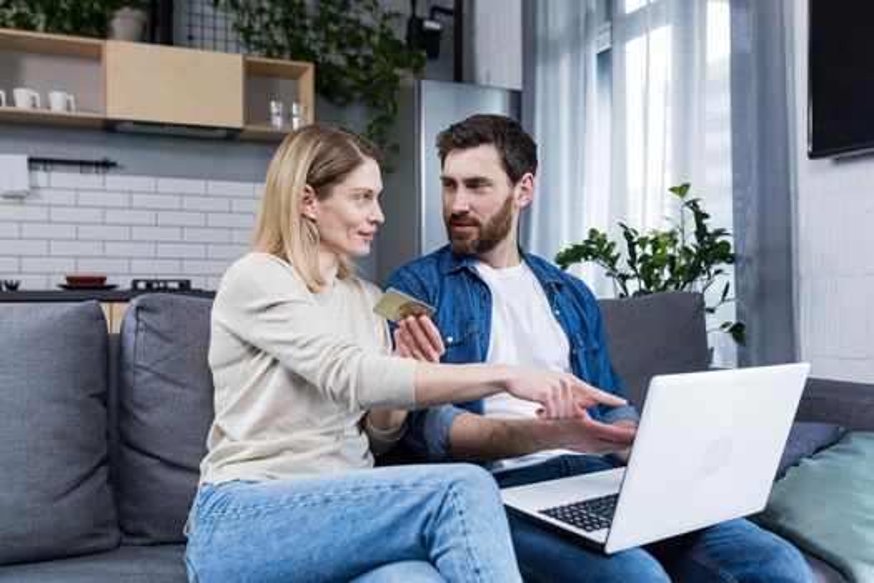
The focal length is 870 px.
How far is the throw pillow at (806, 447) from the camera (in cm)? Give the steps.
Edges: (776, 474), (845, 430)
Actual span ~ 17.4 cm
Span in the image = sqrt((845 - 776)**2 + (474 - 430)**2) = 82 px
Depth = focal length * actual span / span in the image = 870 * 17.4 / 82 = 184.6 cm
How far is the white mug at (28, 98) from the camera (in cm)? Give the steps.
Edges: (12, 98), (40, 98)
Actual span ~ 12.9 cm
Span in the image = 40 - 12 = 28 px
Depth = focal length * actual span / span in the image = 870 * 12.9 / 28 = 400.8 cm
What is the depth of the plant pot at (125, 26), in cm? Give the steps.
Edges: (108, 23), (146, 23)
Actual span ~ 18.2 cm
Span in the image = 146 - 108 = 38 px
Depth = focal length * actual span / span in the image = 870 * 18.2 / 38 = 416.7 cm
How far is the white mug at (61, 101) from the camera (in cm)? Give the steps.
Edges: (48, 101), (75, 101)
Actual span ~ 12.4 cm
Span in the image = 75 - 48 = 27 px
Depth = focal length * actual span / span in the image = 870 * 12.4 / 27 = 399.6 cm
